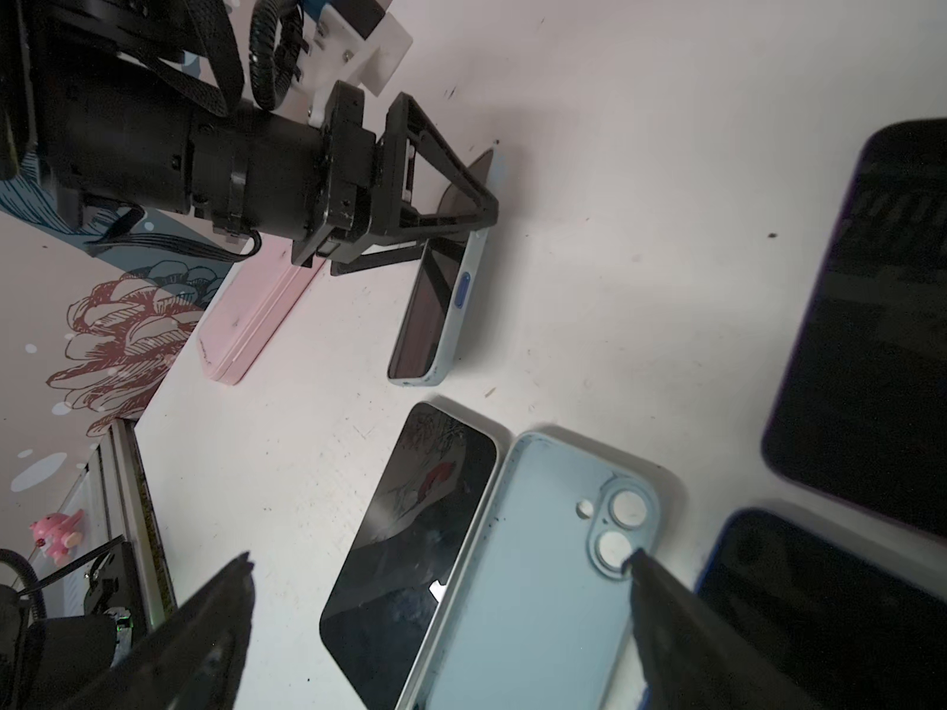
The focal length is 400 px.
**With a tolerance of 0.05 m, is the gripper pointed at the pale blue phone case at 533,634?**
Nope.

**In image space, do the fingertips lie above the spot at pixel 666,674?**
Yep.

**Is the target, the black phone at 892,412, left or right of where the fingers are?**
Right.

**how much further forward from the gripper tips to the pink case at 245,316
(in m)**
~0.298 m.

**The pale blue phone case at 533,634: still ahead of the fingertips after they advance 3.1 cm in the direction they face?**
Yep.

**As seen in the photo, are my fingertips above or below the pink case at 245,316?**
Below.

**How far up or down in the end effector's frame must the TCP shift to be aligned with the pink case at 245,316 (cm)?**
Down 5.8 cm.

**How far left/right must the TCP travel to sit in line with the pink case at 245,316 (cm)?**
Left 19.4 cm.

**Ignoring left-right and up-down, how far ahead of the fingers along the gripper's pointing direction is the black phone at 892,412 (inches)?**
~2.1 in.

